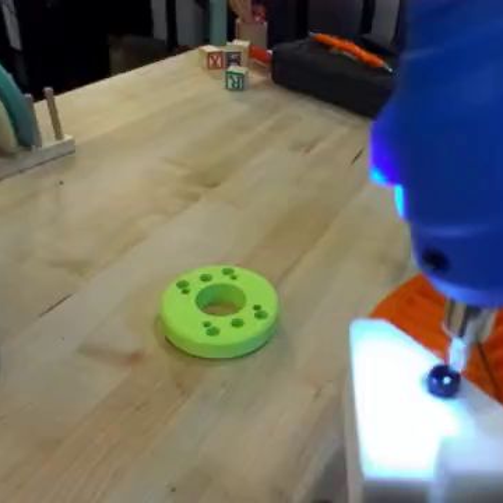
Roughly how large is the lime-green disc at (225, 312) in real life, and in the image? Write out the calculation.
Physical size ≈ 8.4 cm
Opposite edges: (161, 312), (277, 312)
Size in the image = 277 - 161 = 116 px
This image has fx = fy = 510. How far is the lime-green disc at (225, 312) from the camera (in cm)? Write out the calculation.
Depth = focal length * physical size / size in the image = 510 * 8.4 / 116 = 36.9 cm
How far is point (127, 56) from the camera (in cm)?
228.3
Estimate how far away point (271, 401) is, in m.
0.342
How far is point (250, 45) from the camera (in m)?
0.937
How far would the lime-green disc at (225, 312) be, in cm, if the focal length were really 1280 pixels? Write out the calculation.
Depth = focal length * physical size / size in the image = 1280 * 8.4 / 116 = 92.7 cm
